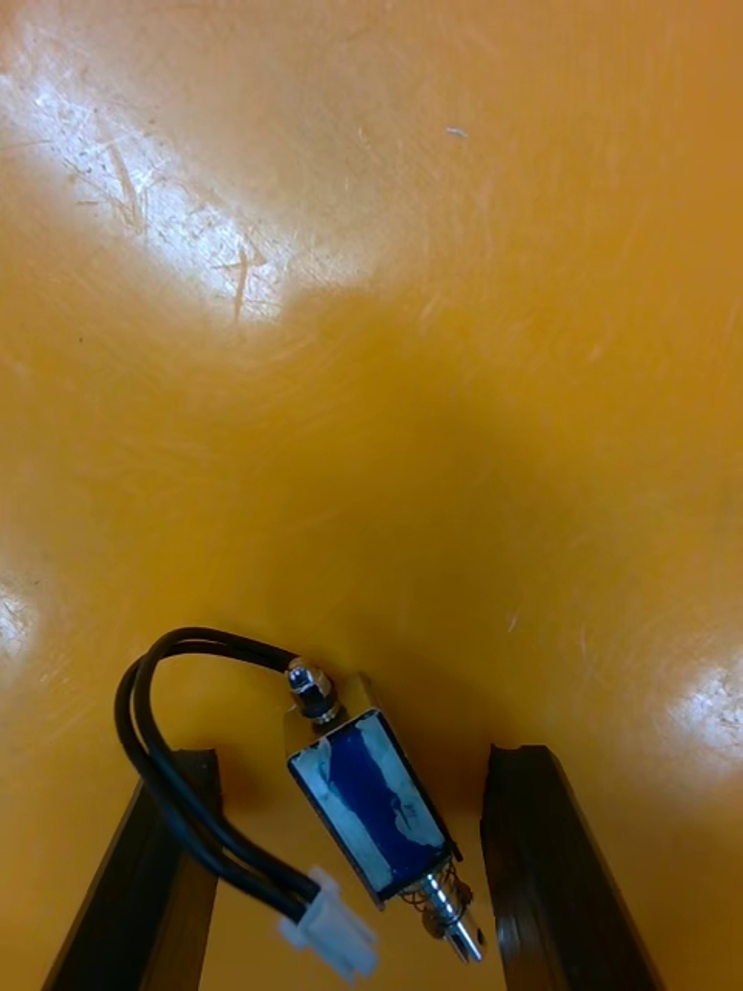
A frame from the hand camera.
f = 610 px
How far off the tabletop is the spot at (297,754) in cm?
Roughly 1.5 cm
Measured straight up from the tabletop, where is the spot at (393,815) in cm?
Roughly 1.6 cm
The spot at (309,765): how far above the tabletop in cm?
Roughly 1.6 cm
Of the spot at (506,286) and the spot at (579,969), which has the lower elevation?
The spot at (506,286)
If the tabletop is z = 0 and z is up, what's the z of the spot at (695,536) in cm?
Roughly 0.0 cm
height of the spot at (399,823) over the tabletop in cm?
Roughly 1.6 cm
